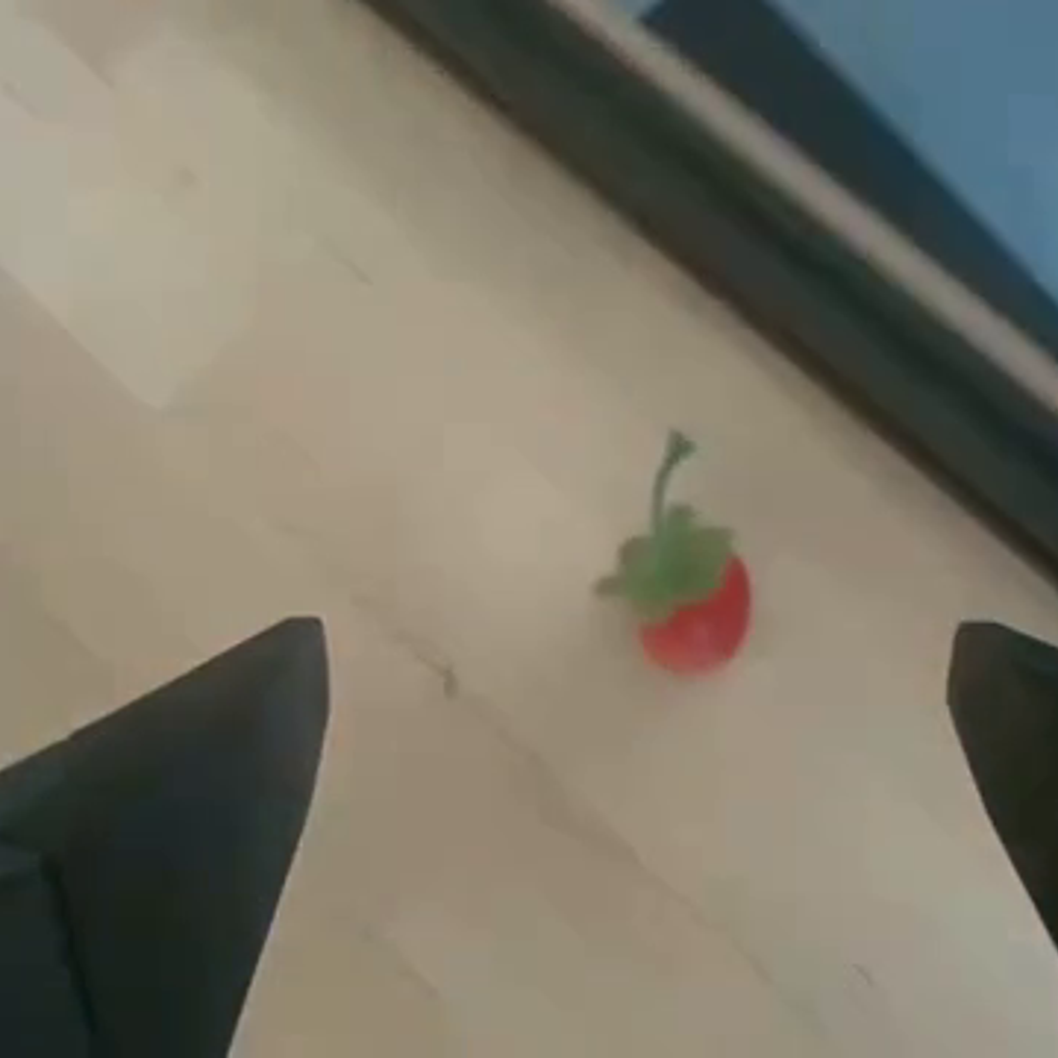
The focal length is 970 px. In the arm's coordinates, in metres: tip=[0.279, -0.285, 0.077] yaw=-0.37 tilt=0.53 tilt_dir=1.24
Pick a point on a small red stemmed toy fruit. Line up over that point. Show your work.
Small red stemmed toy fruit: pixel (692, 609)
Going straight down, the gripper lands at: (598, 696)
Offset right in the picture: about 0.018 m
Offset up in the picture: about 0.015 m
Picture right, in the arm's axes = (cos(yaw), sin(yaw)) = (cos(-0.37), sin(-0.37)) = (0.932, -0.362)
Picture up, in the arm's axes = (-sin(yaw), cos(yaw)) = (0.362, 0.932)
Move = offset right * picture right + offset up * picture up = 0.018 * (0.932, -0.362) + 0.015 * (0.362, 0.932) = (0.022, 0.007) m
Goal = tip + move = (0.279, -0.285) + (0.022, 0.007) = (0.301, -0.278) m
Distance to move = sqrt(0.022^2 + 0.007^2) = 0.023 m
Lined up already (within 0.02 m)? 0.023 >= 0.02, so no
